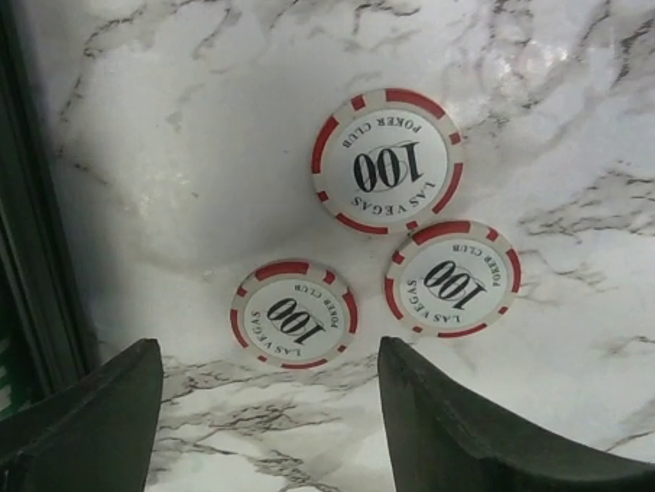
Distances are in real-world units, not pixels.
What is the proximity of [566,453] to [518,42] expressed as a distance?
0.103 meters

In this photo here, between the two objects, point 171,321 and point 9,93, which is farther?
point 171,321

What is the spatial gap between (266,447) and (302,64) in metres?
0.140

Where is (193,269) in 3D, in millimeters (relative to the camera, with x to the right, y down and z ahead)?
(-41, 7, 172)

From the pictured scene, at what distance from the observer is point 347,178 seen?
0.156m

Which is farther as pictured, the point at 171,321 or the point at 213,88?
the point at 171,321

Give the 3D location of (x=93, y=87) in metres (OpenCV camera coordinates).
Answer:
(-0.061, -0.041, 0.145)

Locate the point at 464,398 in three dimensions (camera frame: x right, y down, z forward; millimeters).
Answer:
(24, 27, 99)

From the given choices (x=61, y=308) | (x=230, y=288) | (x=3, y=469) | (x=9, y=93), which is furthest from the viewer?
(x=230, y=288)

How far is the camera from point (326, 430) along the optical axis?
20.6 centimetres

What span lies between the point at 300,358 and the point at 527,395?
0.080 metres

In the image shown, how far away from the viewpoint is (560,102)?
0.149 meters

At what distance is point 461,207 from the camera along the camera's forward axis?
0.164 meters

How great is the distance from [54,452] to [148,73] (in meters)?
0.099

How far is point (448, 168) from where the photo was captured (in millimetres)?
155

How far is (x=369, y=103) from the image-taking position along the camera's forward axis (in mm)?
146

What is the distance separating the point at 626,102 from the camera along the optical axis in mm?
149

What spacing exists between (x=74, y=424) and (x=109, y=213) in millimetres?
89

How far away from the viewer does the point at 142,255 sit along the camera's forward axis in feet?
0.556

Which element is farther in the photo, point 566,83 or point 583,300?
point 583,300

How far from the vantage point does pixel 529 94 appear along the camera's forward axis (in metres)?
0.148

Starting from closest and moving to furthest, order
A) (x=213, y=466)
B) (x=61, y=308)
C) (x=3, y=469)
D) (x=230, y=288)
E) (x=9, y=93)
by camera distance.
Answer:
(x=3, y=469)
(x=9, y=93)
(x=61, y=308)
(x=230, y=288)
(x=213, y=466)

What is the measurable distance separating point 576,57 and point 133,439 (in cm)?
13.5
